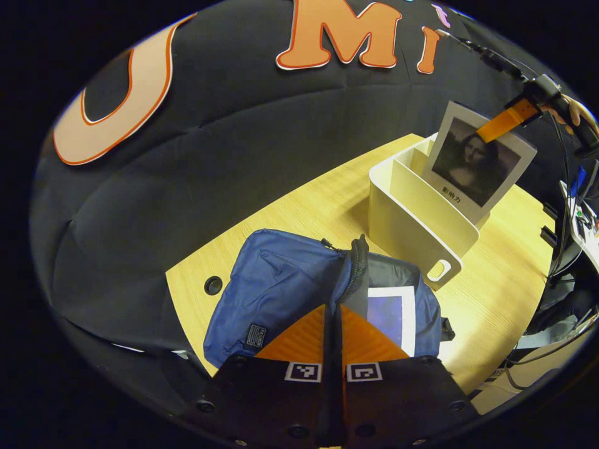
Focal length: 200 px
> Range to the schoolbag located at (283, 280)? Report lengths in centimetres.
~32.9cm
> Range to the spot at pixel (209, 175)? Report lengths in centimetres.
~37.4cm
> Range to the spot at pixel (317, 371)? Report lengths in centimetres.
~6.0cm
> Range to the spot at pixel (387, 345)? Report lengths in centimetres.
~7.8cm
